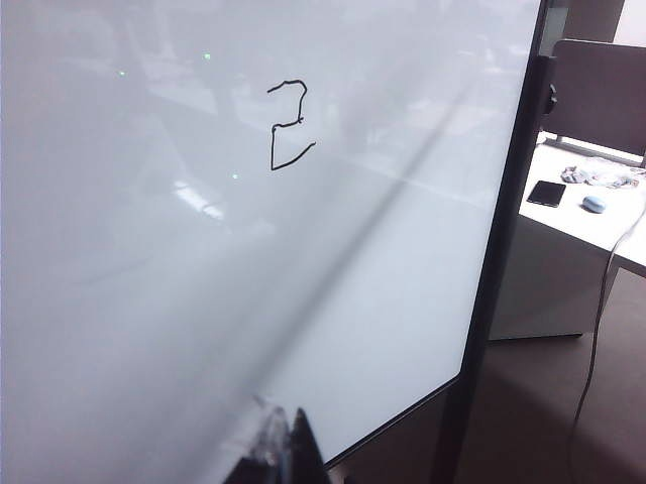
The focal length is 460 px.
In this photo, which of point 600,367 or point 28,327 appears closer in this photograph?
point 28,327

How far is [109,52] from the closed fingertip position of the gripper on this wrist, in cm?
23.5

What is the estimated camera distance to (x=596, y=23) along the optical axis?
7.270 ft

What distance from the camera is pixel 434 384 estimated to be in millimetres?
714

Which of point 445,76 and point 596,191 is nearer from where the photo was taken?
point 445,76

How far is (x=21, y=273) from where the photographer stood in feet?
0.869

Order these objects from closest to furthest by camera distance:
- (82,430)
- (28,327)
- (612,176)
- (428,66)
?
(28,327), (82,430), (428,66), (612,176)

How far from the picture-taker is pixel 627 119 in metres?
1.587

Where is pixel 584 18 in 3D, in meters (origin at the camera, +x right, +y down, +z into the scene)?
(1.239, -1.100, 2.245)

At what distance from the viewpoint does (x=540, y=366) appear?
183.1 cm

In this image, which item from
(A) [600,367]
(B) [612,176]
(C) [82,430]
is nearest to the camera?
(C) [82,430]

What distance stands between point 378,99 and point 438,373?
1.530 feet

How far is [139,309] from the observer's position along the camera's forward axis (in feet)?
1.071

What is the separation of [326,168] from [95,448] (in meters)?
0.286

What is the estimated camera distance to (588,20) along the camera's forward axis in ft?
7.332

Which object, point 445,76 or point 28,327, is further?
point 445,76

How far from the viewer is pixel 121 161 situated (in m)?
0.276

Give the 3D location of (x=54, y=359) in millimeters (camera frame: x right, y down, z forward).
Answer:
(-181, 76, 301)

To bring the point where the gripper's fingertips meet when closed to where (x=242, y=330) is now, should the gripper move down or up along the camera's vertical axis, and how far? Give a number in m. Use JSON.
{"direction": "down", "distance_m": 0.039}

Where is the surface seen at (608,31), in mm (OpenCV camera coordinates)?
(1313, -1006, 2177)

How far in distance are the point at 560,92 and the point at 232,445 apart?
70.23 inches

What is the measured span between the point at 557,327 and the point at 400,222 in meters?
1.741

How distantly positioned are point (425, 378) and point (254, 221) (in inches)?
17.22

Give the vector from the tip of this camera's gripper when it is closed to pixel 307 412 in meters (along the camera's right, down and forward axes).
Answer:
(-0.018, 0.154, 0.422)

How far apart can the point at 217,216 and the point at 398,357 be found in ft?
1.181

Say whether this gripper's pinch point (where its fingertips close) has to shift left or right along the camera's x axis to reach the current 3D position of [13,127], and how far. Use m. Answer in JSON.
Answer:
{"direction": "left", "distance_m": 0.152}

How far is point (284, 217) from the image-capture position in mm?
380
